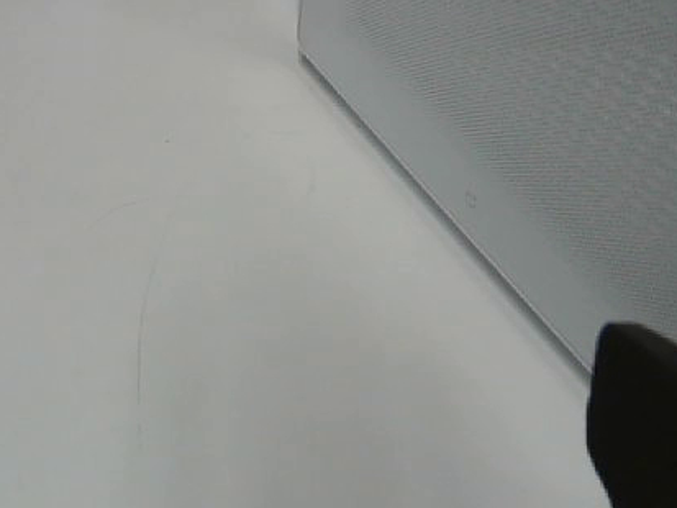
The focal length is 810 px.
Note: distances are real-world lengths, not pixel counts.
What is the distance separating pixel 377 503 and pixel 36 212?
0.803 ft

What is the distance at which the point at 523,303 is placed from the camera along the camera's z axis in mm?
439

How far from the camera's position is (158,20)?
56.3 cm

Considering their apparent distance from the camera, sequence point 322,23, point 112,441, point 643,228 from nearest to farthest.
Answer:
point 643,228 < point 112,441 < point 322,23

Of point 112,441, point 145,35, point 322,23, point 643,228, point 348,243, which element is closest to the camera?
point 643,228

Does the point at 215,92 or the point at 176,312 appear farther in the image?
the point at 215,92

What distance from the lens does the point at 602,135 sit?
13.42 inches

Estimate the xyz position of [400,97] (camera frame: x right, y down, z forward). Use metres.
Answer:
(0.035, -0.089, 0.457)

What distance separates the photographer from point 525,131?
0.380 metres

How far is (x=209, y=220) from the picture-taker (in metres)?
0.456

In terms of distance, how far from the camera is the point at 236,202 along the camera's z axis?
0.465 metres

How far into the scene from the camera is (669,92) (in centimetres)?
30.5

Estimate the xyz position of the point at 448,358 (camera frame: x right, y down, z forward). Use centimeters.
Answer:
(5.5, 5.2, 41.5)

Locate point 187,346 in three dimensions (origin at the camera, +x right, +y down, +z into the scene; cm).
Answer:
(-7.6, 4.7, 40.5)

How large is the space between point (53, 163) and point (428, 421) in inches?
10.40

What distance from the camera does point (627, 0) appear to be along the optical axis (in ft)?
0.999

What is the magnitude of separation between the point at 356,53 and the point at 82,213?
18.6 cm

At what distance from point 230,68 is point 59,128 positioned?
12.1 cm

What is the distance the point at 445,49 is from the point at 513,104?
5.1 cm

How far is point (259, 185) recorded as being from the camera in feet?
1.556

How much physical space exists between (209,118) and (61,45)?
0.418 feet

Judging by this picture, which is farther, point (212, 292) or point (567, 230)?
point (212, 292)
